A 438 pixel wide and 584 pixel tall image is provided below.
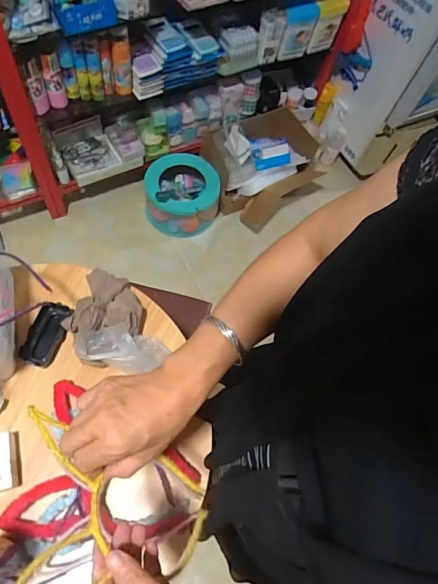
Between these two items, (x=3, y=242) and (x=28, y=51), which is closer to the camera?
(x=28, y=51)

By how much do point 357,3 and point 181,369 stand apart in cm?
158.1

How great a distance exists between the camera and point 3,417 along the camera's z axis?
581 mm

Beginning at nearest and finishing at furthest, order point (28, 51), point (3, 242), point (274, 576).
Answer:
point (274, 576) → point (28, 51) → point (3, 242)

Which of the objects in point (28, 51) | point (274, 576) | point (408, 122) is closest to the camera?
point (274, 576)

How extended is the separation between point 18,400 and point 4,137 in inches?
44.40

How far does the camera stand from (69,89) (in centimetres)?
113.7

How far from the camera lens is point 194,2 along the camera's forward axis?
1.12 metres

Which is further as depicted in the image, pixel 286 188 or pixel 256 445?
pixel 286 188

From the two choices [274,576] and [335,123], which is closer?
[274,576]

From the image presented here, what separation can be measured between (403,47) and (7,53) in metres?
1.30

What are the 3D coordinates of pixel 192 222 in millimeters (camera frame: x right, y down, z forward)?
(-112, -276, 1548)

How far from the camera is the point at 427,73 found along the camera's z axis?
1385 mm

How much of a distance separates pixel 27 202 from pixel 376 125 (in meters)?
1.40

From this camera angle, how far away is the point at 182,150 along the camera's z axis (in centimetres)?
154.1

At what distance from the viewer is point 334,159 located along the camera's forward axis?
1.76 metres

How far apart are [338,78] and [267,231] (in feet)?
2.25

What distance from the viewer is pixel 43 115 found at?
1163mm

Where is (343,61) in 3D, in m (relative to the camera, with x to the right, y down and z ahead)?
(0.475, -0.902, 1.576)

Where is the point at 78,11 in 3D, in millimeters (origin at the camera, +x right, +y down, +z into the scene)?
(-352, -699, 929)

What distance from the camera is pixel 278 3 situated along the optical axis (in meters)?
1.27

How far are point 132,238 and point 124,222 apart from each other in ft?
0.22

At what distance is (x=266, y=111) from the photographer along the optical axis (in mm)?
1610
